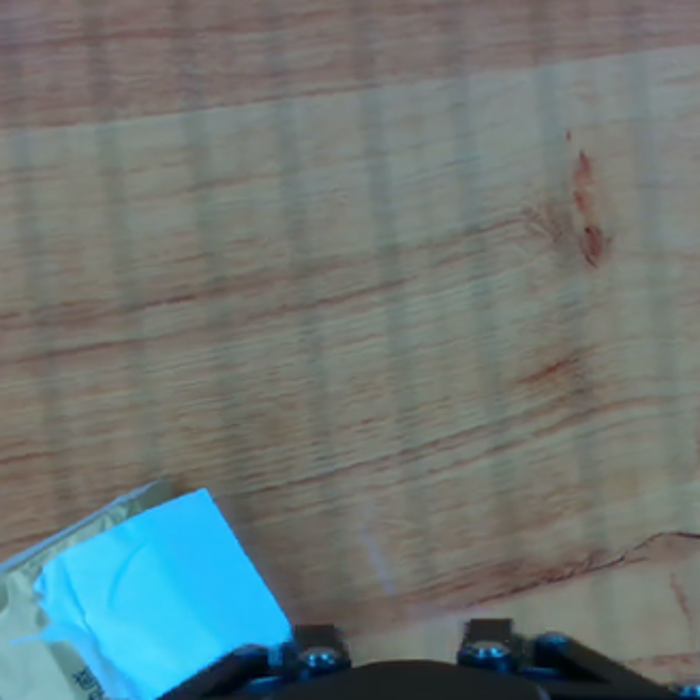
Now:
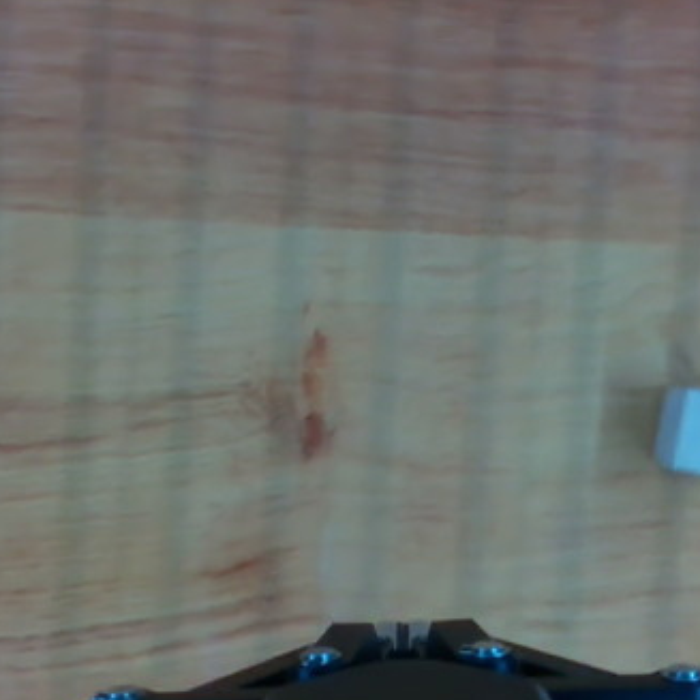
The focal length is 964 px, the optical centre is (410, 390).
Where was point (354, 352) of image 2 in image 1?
[617, 165]
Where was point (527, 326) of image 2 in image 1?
out of view
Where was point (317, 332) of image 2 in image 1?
[582, 154]
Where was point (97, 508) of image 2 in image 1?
[417, 341]
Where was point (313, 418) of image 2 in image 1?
[591, 230]
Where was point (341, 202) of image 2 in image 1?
[585, 35]
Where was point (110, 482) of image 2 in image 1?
[425, 316]
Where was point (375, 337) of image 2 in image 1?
[634, 148]
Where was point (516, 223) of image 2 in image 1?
out of view
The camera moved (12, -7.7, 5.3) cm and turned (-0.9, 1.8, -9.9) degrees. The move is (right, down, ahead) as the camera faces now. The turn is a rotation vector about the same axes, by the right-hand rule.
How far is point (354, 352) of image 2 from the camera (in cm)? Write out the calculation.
Same point in image 1: (617, 165)
Lens distortion: small
Corrected for the turn = (617, 165) rotated by (0.9, -1.8, 9.9) degrees = (623, 187)
Parallax in x = 623 − 354 = 269 px
Pixels from centre = 623 − 410 = 213 px
Depth = (focal length × move right − pixels from centre × move ahead) / parallax = (964 × 12 − 213 × 5.3) / 269 = (11568 − 1128.9) / 269 = 10439.1 / 269 = 38.8 cm
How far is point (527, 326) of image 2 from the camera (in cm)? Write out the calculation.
Same point in image 1: out of view, so can't triangulate
Estimated depth ≈ 38.9 cm
